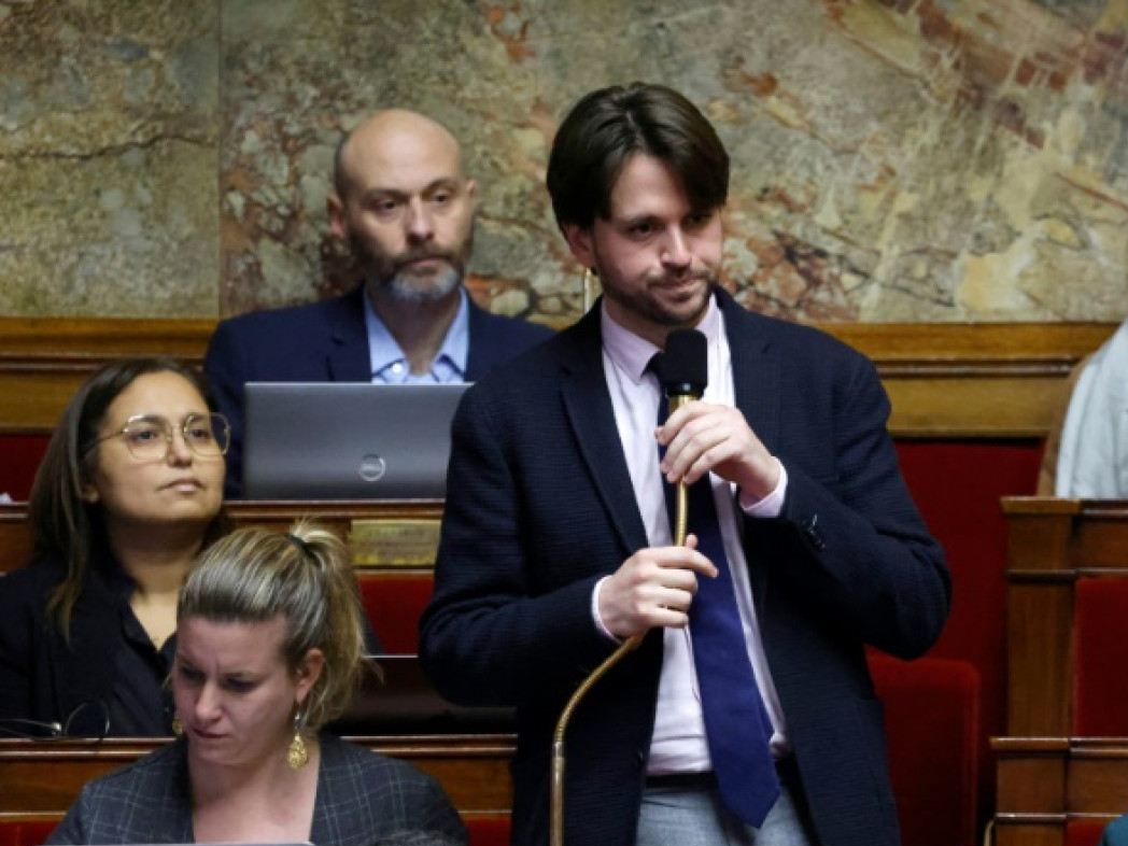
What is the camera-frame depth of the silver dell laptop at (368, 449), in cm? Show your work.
Edge pixels: (243, 439), (451, 442)
True size across the view ≈ 25.6 cm
Size in the image = √((451 − 243)² + (442 − 439)²) = 208 px
Focal length ≈ 13490 px
Distance from the camera = focal length × true size / size in the image = 13490 × 25.6 / 208 = 1660.3 cm
